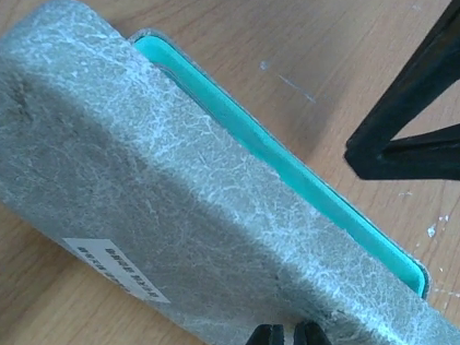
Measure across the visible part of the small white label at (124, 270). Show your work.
True span ≈ 2.9 cm
Endpoints: (81, 238), (167, 303)
Span in pixels = √((167 - 81)² + (303 - 238)²) = 108 px
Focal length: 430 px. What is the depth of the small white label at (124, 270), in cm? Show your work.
Distance = focal length · true span / span in pixels = 430 · 2.9 / 108 = 11.5 cm
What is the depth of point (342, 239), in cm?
9.3
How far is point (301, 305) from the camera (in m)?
0.09
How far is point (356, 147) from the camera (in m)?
0.17
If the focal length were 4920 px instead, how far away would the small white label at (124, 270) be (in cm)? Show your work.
Distance = focal length · true span / span in pixels = 4920 · 2.9 / 108 = 132.1 cm
